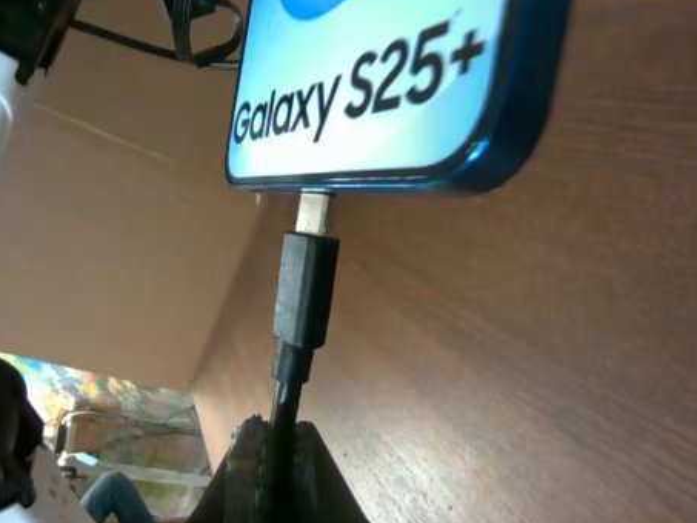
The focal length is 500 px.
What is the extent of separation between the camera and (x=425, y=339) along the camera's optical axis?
43.8 centimetres

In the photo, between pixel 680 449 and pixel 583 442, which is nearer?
pixel 680 449

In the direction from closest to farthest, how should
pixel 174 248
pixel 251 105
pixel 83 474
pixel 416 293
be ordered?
pixel 251 105
pixel 416 293
pixel 174 248
pixel 83 474

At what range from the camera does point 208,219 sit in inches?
32.59

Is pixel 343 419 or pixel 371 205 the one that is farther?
pixel 371 205

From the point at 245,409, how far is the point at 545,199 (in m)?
0.482

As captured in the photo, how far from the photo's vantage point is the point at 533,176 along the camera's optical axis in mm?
399

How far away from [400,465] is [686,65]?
340mm

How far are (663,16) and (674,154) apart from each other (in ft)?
0.343

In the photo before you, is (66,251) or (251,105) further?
(66,251)

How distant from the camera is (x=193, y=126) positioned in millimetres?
772

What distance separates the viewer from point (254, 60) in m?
0.107

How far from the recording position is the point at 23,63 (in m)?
0.196

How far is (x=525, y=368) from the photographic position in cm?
35.1

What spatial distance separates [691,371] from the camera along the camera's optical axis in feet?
0.899

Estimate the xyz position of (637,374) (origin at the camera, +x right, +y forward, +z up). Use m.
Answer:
(0.158, 0.294, -0.062)

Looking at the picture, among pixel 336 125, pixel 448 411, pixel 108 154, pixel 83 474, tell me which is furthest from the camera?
pixel 83 474

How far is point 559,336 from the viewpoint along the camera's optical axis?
339 mm

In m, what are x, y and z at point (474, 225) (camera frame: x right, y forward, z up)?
(0.104, 0.433, 0.030)

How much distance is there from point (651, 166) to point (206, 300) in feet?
2.325

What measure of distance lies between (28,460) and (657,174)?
1.388 feet

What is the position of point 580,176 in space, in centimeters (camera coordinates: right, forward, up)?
(15.9, 36.5, 5.9)

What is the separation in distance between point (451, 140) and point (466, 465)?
35.1 cm
